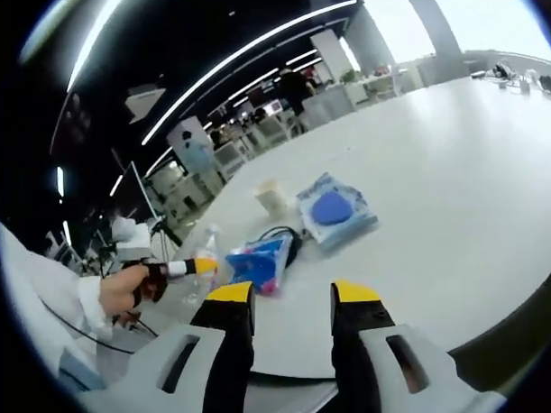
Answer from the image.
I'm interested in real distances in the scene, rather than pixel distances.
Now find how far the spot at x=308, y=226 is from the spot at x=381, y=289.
0.190 m.
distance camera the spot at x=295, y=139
1.126 m.
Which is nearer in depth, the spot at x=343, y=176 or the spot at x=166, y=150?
The spot at x=343, y=176.
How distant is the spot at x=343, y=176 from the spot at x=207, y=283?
0.423 m.
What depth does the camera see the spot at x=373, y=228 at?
0.282 m.
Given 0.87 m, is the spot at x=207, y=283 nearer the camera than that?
Yes.
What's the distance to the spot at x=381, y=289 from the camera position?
0.196 m.
